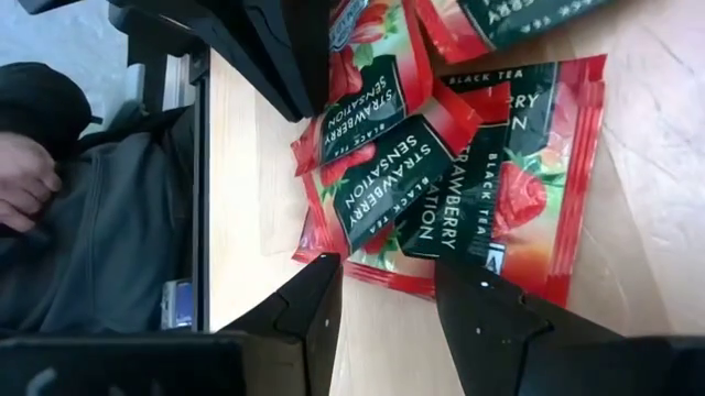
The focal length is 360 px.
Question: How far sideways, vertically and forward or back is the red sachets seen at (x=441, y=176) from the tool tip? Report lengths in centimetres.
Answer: right 1.6, then up 2.3, then forward 1.1

